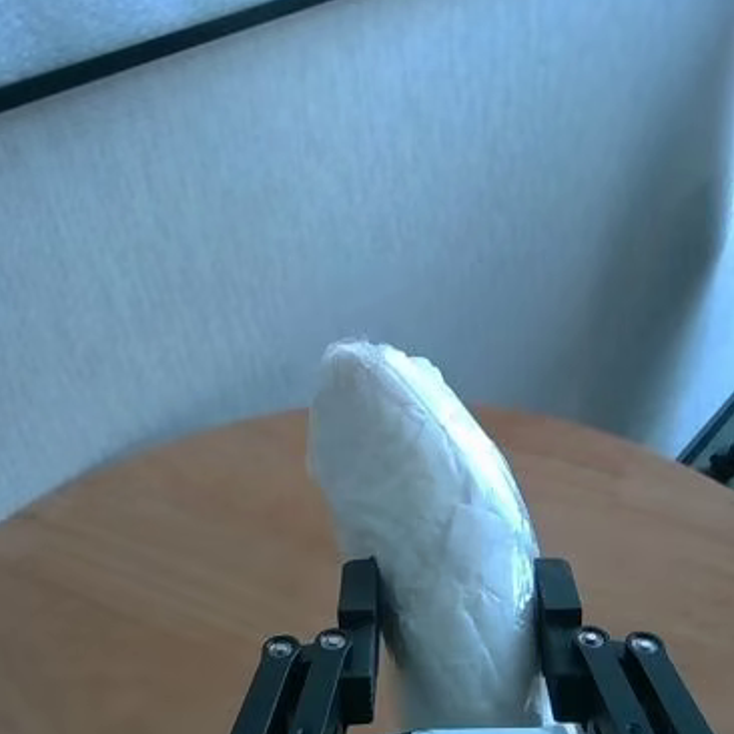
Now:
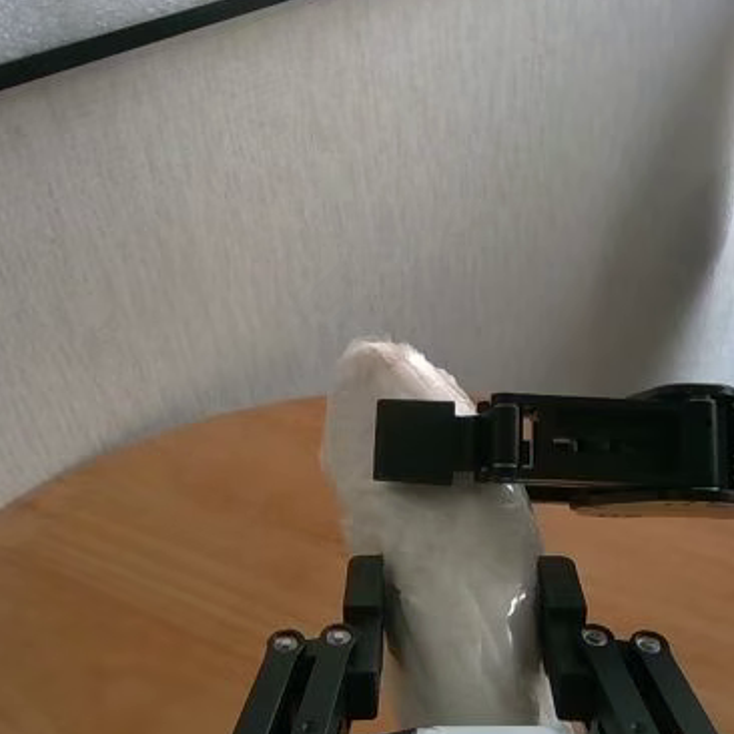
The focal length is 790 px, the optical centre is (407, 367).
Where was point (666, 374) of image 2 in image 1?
[668, 376]
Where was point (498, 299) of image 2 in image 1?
[496, 305]
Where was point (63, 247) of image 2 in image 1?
[61, 264]
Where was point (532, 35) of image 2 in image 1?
[525, 43]
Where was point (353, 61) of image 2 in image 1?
[347, 74]
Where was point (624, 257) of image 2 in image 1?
[623, 261]
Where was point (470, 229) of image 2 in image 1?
[466, 236]
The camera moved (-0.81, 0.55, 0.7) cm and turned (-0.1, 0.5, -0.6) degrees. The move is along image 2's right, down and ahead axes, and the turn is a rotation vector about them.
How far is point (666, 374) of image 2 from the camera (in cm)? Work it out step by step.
Same point in image 1: (668, 376)
Lens distortion: small
With the camera's turn undone = (668, 376) rotated by (0.1, -0.5, 0.6) degrees = (660, 377)
Parallax in x = 660 - 666 = -6 px, too small to triangulate
Depth ≈ 129.2 cm
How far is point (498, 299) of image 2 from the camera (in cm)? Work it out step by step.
Same point in image 1: (496, 305)
Lens distortion: small
With the camera's turn undone = (496, 305) rotated by (0.1, -0.5, 0.6) degrees = (490, 305)
Parallax in x = 490 - 498 = -8 px, too small to triangulate
Depth ≈ 83.9 cm
